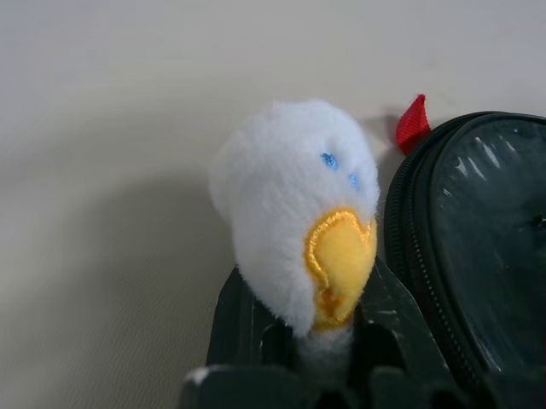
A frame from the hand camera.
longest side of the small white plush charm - 46 millimeters.
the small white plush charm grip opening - 29 millimeters.
